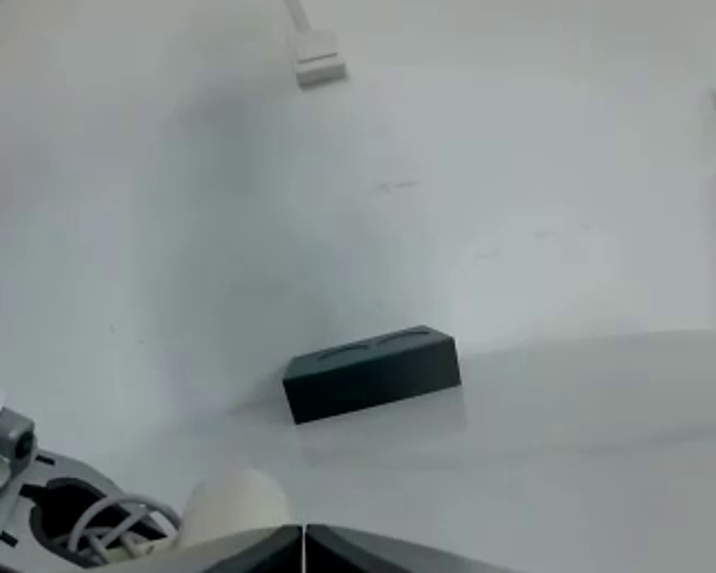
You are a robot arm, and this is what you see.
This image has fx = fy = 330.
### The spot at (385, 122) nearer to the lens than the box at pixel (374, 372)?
No.

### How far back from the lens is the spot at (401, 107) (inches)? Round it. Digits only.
23

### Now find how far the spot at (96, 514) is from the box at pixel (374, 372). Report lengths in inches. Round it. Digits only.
14

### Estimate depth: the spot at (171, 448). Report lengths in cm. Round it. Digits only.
42

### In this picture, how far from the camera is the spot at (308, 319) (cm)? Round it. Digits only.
58

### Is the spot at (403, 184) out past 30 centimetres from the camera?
Yes.

